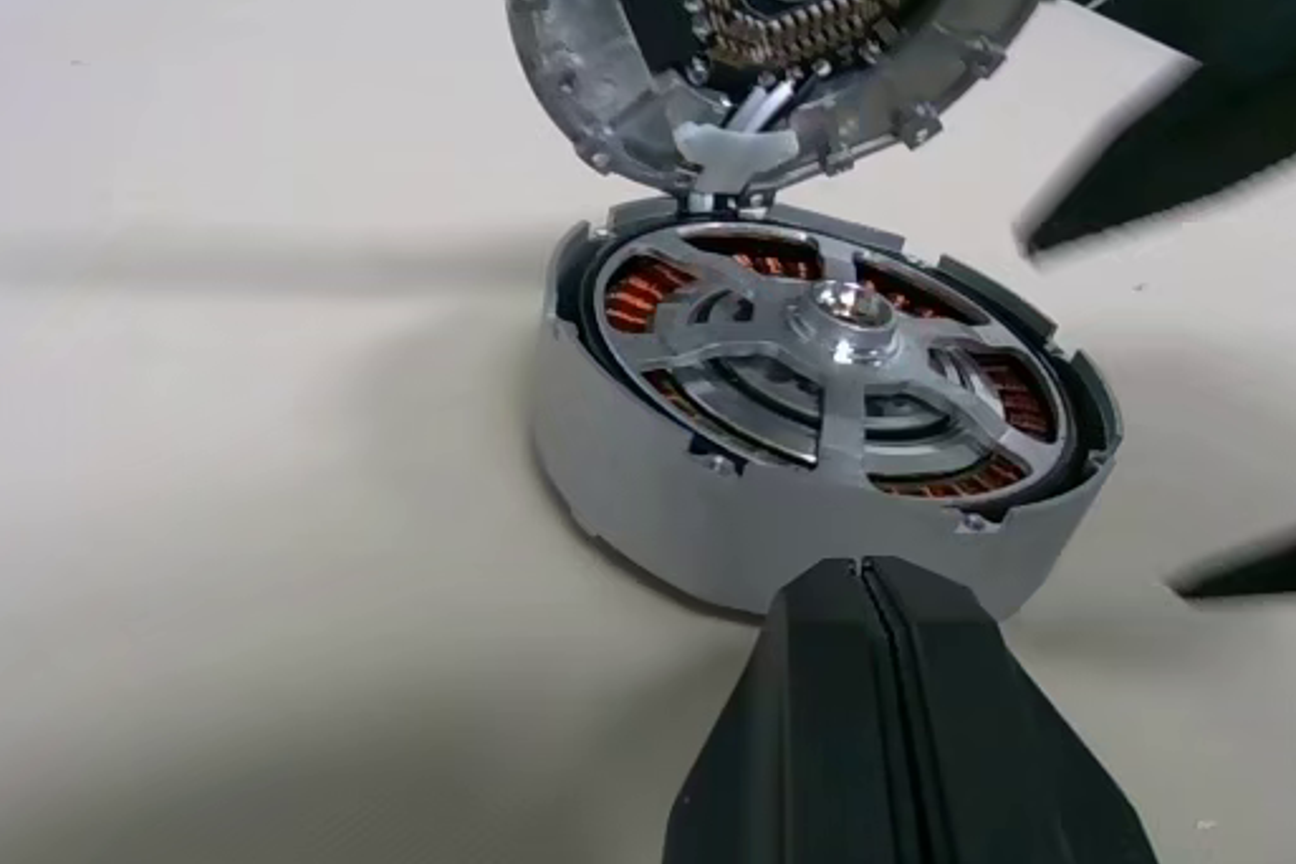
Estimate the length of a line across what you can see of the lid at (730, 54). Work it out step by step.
Physical size ≈ 7.4 cm
Edge pixels: (519, 54), (1004, 54)
Size in pixels = 1004 - 519 = 485 px
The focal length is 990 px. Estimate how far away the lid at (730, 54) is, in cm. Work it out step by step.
Distance = focal length · physical size / size in pixels = 990 · 7.4 / 485 = 15.1 cm
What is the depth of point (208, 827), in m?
0.099
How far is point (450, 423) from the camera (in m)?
0.160
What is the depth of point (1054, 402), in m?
0.161
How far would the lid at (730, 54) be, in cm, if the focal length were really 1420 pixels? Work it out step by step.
Distance = focal length · physical size / size in pixels = 1420 · 7.4 / 485 = 21.7 cm
